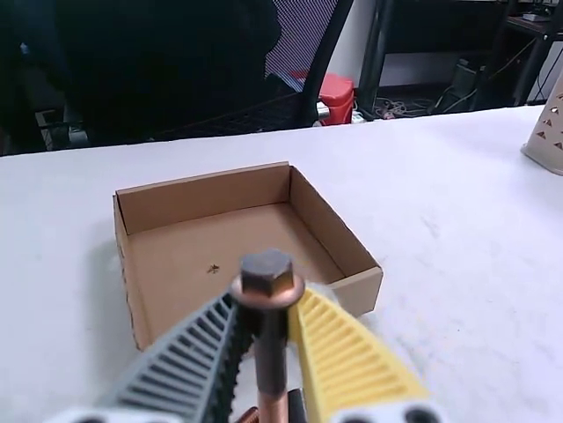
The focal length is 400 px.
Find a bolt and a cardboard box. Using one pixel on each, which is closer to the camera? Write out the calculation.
Bolt: pixel (266, 272), depth ≈ 10.7 cm
Cardboard box: pixel (185, 231), depth ≈ 34.5 cm
Depths: 10.7 < 34.5
Closer: bolt
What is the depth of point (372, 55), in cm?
209.7
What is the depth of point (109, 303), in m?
0.28
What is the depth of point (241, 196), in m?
0.37
